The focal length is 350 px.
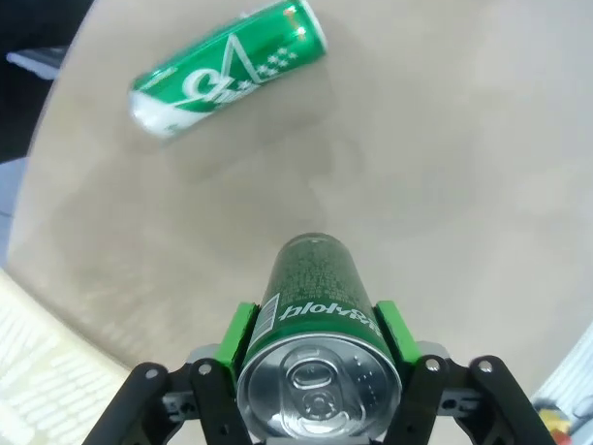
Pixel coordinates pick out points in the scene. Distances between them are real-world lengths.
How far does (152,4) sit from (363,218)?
24.7 cm

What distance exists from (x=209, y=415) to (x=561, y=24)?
371 mm

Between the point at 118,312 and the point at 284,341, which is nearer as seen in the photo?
the point at 284,341

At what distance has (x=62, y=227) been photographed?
286 mm

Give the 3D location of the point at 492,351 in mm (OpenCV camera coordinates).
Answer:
(192, 126, 292)

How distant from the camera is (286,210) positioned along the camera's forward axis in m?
0.270

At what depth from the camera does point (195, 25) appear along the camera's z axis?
0.237 meters

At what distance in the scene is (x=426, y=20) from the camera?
22.6cm

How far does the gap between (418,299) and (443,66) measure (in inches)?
7.49

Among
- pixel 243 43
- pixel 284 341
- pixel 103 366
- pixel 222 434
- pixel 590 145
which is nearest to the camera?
pixel 222 434

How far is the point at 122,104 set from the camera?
0.836ft

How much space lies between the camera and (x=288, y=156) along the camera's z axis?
259 millimetres

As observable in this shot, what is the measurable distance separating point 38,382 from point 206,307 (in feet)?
0.603

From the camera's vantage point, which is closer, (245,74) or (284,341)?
(284,341)

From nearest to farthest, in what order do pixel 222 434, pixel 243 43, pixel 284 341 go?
pixel 222 434
pixel 284 341
pixel 243 43

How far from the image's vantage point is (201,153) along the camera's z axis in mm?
262

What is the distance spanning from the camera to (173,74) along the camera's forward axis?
0.201 metres

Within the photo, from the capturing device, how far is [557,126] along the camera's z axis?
23.7cm

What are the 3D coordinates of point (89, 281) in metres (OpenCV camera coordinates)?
(-0.201, 0.057, 0.298)

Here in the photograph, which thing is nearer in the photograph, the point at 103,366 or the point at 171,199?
the point at 171,199

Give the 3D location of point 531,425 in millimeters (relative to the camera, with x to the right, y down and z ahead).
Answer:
(60, 52, 65)

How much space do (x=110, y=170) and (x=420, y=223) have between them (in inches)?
10.21

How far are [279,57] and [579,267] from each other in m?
0.333
